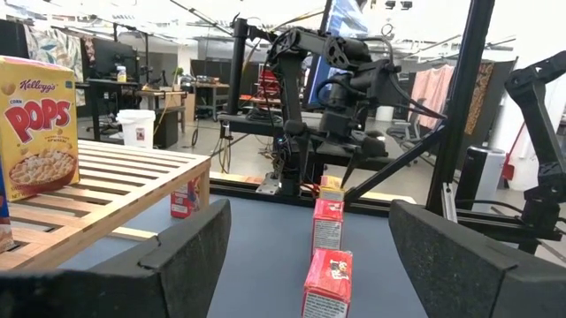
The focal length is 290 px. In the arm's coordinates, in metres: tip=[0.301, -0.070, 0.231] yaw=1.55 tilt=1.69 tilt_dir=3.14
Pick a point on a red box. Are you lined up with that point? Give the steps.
Red box: pixel (327, 297)
Where the gripper would land if it went straight down: below the picture
Error right in the picture ≈ 0.043 m
Error up in the picture ≈ 0.115 m
Picture right, in the arm's axes = (cos(yaw), sin(yaw)) = (cos(1.55), sin(1.55)) = (0.021, 1.000)
Picture up, in the arm's axes = (-sin(yaw), cos(yaw)) = (-1.000, 0.021)
Move = error right · picture right + error up · picture up = 0.043 · (0.021, 1.000) + 0.115 · (-1.000, 0.021) = (-0.114, 0.045) m
Goal = tip + move = (0.301, -0.070) + (-0.114, 0.045) = (0.187, -0.025) m
Distance to move = √((-0.114)² + 0.045²) = 0.123 m
Lined up (within 0.02 m)? 0.123 ≥ 0.02, so no
